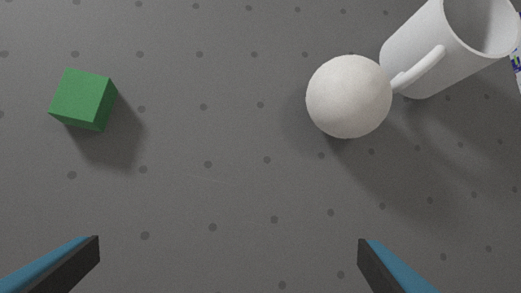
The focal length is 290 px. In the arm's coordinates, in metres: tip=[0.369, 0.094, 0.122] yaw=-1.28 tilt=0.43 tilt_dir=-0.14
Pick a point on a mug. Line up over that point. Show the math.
Mug: at (435, 34)
Spot straight below the gripper: (212, 232)
Offset right in the image ≈ 0.161 m
Offset up in the image ≈ 0.150 m
Image right, in the arm's axes = (cos(yaw), sin(yaw)) = (cos(-1.28), sin(-1.28)) = (0.287, -0.958)
Image up, in the arm's axes = (-sin(yaw), cos(yaw)) = (0.958, 0.287)
Move = offset right × image right + offset up × image up = 0.161 × (0.287, -0.958) + 0.150 × (0.958, 0.287) = (0.190, -0.111) m
Target = tip + move = (0.369, 0.094) + (0.190, -0.111) = (0.559, -0.017) m
Distance to move = √(0.190² + (-0.111)²) = 0.220 m
Lined up already (within 0.02 m)? 0.220 ≥ 0.02, so no
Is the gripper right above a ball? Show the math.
Ball: at (348, 96)
Spot straight below the gripper: (212, 232)
Offset right in the image ≈ 0.088 m
Offset up in the image ≈ 0.095 m
Image right, in the arm's axes = (cos(yaw), sin(yaw)) = (cos(-1.28), sin(-1.28)) = (0.287, -0.958)
Image up, in the arm's axes = (-sin(yaw), cos(yaw)) = (0.958, 0.287)
Move = offset right × image right + offset up × image up = 0.088 × (0.287, -0.958) + 0.095 × (0.958, 0.287) = (0.116, -0.057) m
Target = tip + move = (0.369, 0.094) + (0.116, -0.057) = (0.485, 0.037) m
Distance to move = √(0.116² + (-0.057)²) = 0.129 m
Lined up (within 0.02 m)? 0.129 ≥ 0.02, so no
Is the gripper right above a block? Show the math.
Block: at (84, 99)
Spot straight below the gripper: (212, 232)
Offset right in the image ≈ -0.095 m
Offset up in the image ≈ 0.090 m
Image right, in the arm's axes = (cos(yaw), sin(yaw)) = (cos(-1.28), sin(-1.28)) = (0.287, -0.958)
Image up, in the arm's axes = (-sin(yaw), cos(yaw)) = (0.958, 0.287)
Move = offset right × image right + offset up × image up = -0.095 × (0.287, -0.958) + 0.090 × (0.958, 0.287) = (0.059, 0.117) m
Target = tip + move = (0.369, 0.094) + (0.059, 0.117) = (0.428, 0.211) m
Distance to move = √(0.059² + 0.117²) = 0.131 m
Lined up (within 0.02 m)? 0.131 ≥ 0.02, so no
